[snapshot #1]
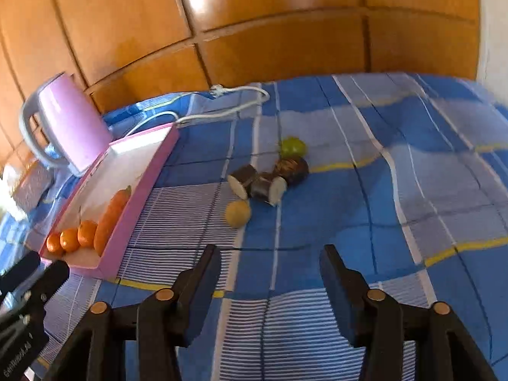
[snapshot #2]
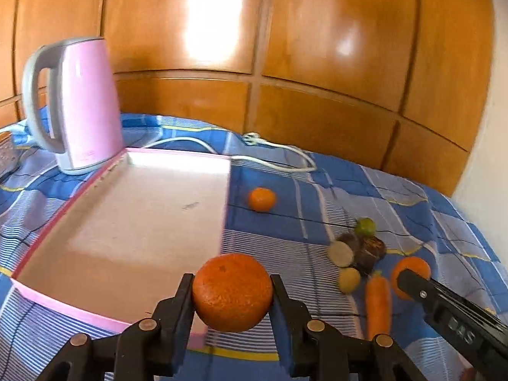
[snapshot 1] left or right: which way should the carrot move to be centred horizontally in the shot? Right
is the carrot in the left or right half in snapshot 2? Right
